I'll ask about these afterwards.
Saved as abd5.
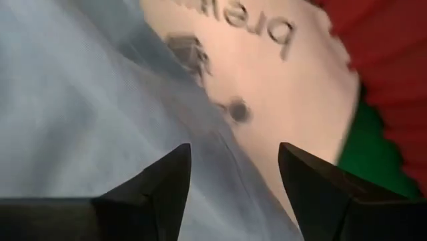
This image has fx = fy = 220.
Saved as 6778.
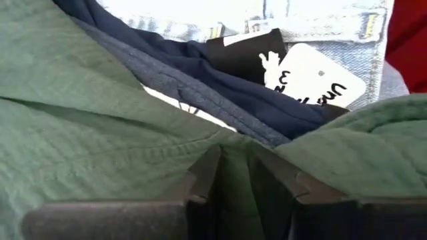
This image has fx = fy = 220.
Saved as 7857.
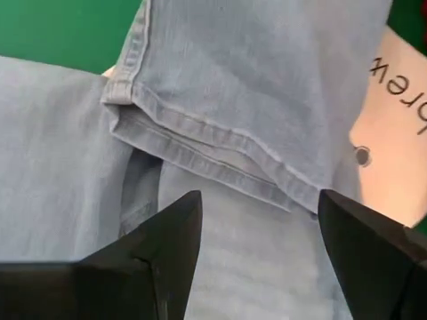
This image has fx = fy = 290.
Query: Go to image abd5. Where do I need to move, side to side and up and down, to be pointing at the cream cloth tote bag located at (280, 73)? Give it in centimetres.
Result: Adjust 4 cm to the right and 3 cm up.
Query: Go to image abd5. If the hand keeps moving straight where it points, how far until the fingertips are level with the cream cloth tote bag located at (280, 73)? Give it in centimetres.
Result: Close to 8 cm.
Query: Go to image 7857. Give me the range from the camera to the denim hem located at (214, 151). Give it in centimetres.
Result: I'd say 22 cm.
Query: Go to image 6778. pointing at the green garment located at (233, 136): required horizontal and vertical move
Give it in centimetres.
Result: Move 0 cm to the left and 1 cm up to align with the green garment located at (233, 136).
